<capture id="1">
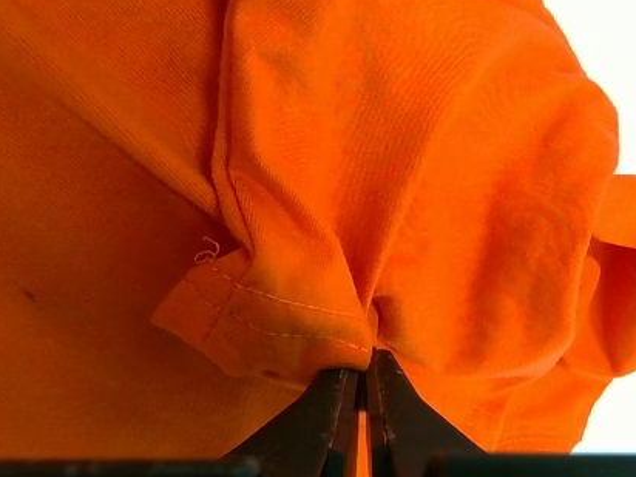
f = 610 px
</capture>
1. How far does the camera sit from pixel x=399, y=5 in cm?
12.1 cm.
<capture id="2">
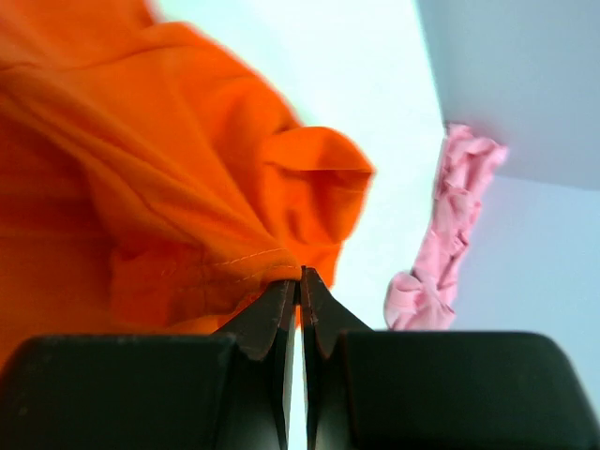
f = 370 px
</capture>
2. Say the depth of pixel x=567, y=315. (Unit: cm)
44.0 cm.
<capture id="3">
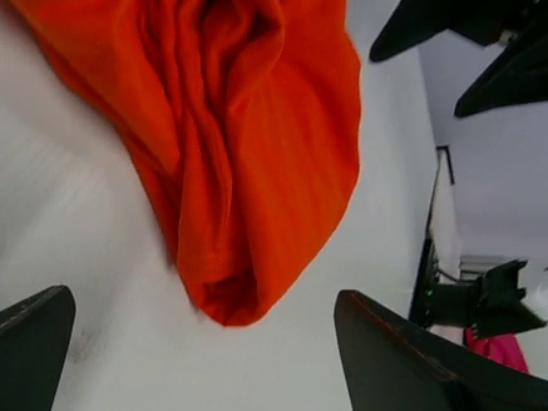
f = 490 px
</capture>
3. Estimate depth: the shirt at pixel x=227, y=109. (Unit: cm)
20.8 cm.
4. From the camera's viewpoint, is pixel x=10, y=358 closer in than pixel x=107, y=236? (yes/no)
Yes.
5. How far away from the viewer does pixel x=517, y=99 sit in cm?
34.5 cm.
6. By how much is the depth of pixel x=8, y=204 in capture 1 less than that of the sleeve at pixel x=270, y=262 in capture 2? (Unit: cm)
2.4 cm.
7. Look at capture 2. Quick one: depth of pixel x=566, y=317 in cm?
44.0 cm.
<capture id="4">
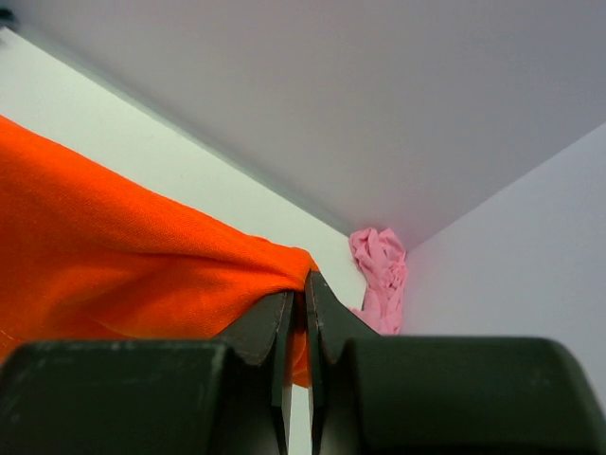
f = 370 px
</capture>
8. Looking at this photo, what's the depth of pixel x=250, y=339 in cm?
7.9 cm.
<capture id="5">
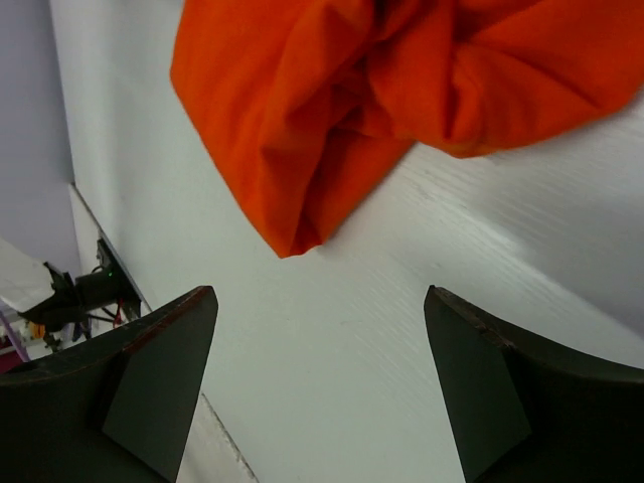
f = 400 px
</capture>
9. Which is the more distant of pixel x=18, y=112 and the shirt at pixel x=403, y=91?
Pixel x=18, y=112.
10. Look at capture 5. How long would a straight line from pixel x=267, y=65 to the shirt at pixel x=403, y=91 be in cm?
8.4 cm.
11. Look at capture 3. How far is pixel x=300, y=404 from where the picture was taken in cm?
36.0 cm.
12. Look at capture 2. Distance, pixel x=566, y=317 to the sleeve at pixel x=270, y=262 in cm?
46.6 cm.
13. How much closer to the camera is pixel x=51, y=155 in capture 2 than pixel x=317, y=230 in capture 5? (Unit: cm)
12.7 cm.
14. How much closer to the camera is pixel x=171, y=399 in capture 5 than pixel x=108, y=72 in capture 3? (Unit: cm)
5.8 cm.
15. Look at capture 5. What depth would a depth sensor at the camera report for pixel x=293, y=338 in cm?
31.0 cm.
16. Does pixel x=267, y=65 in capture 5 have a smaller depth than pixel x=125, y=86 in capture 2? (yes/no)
No.
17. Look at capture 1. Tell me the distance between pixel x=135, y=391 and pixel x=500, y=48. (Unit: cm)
10.7 cm.
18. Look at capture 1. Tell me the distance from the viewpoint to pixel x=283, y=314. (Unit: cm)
12.4 cm.
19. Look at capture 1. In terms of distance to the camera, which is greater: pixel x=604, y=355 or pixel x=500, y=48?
Pixel x=604, y=355.
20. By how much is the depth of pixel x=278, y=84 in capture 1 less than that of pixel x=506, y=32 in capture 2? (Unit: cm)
19.9 cm.
